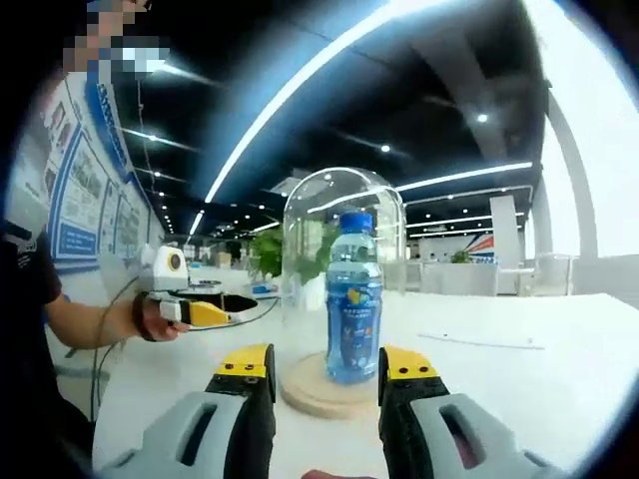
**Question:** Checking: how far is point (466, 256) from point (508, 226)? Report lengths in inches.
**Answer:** About 67.7in apart.

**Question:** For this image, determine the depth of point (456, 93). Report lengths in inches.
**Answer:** Roughly 67.1in.

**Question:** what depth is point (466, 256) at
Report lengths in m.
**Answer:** Point (466, 256) sits about 3.015m away.

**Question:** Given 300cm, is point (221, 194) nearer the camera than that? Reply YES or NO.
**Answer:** NO

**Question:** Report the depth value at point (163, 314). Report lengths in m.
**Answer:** It's about 0.191m away.

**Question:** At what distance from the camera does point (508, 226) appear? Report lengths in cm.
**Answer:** The depth is 332.7cm.

